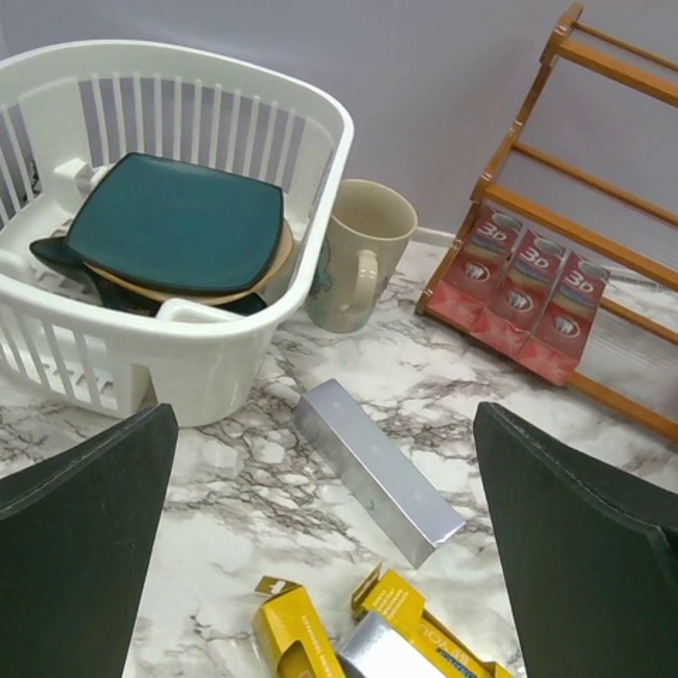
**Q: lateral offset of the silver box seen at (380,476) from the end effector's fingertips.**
It's 35mm right.

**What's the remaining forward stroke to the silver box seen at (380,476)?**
About 125mm, forward only.

